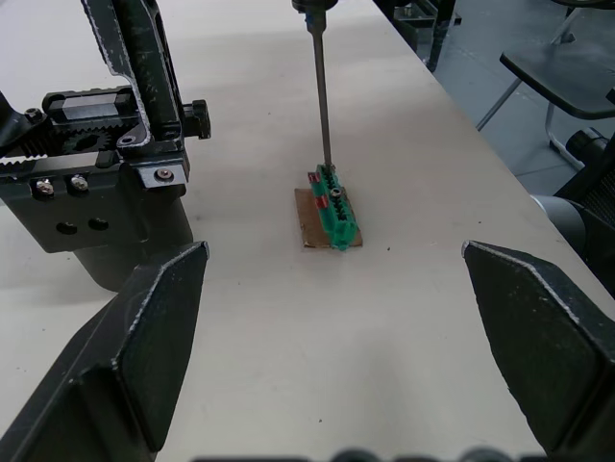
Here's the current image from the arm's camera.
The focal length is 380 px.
Need to know if the glossy green plastic block near (335, 211) is further from the camera than pixel (143, 196).

Yes.

Guess how far pixel (599, 181) is from the lens. (Unit: mm)

513 millimeters.

quick q: pixel (36, 138) under 200 millimeters from the cam?

Yes.

What's the camera depth reading for pixel (311, 254) in mm?

173 millimeters.

Depth estimate for pixel (8, 272), please. (Unit: mm)

172 millimeters.

